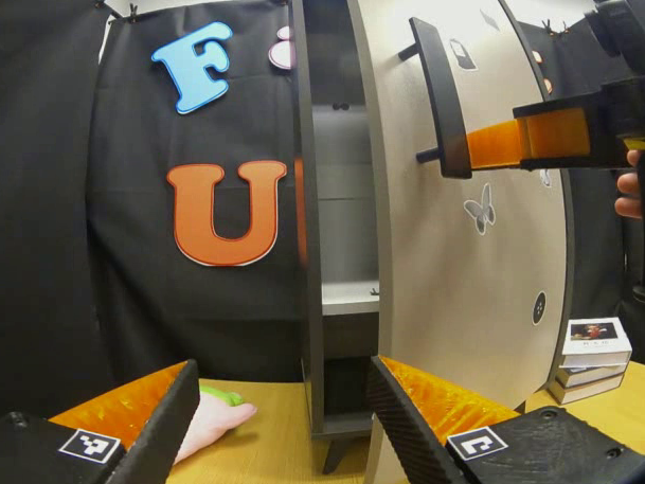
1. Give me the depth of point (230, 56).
79.2 cm
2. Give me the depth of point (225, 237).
77.1 cm
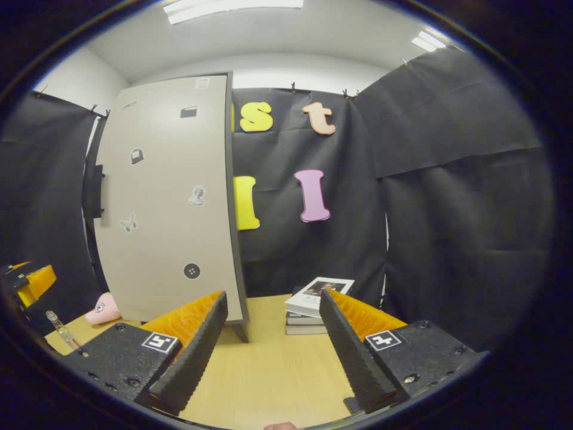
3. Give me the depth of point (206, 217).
41.0 cm
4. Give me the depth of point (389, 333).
6.9 cm
